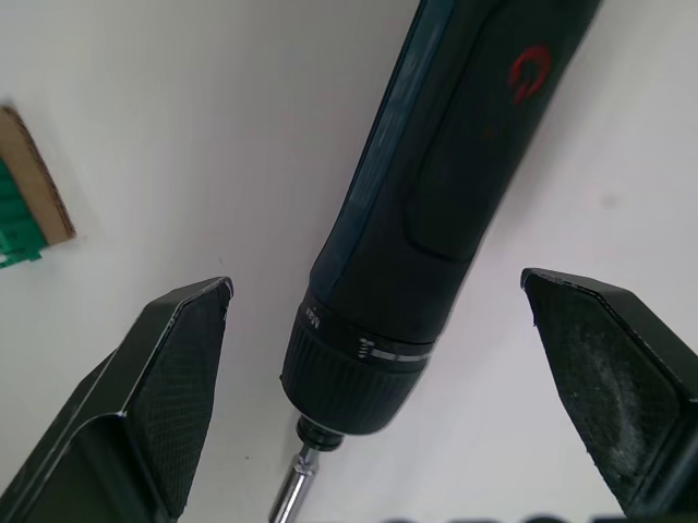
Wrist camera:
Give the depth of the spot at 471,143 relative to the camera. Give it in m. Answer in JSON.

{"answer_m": 0.096}

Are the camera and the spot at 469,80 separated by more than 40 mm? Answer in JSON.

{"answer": true}

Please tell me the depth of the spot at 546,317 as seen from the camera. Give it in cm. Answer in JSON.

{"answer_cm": 9.4}

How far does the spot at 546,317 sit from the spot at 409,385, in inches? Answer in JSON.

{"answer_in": 1.6}

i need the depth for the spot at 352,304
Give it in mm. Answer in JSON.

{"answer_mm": 106}

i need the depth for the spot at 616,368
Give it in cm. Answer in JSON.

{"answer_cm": 6.9}

